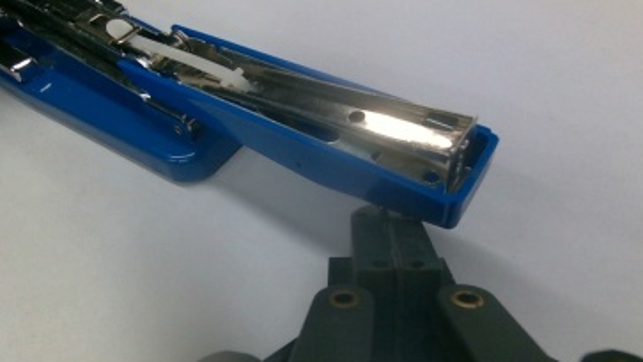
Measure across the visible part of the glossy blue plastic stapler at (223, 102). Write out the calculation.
Physical span ≈ 4.5 cm
Edge pixels: (200, 177), (242, 46)
Apparent span = sqrt((242 - 200)^2 + (177 - 46)^2) = 138 px
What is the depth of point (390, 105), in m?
0.092
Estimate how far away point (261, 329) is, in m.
0.105
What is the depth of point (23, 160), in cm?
13.7
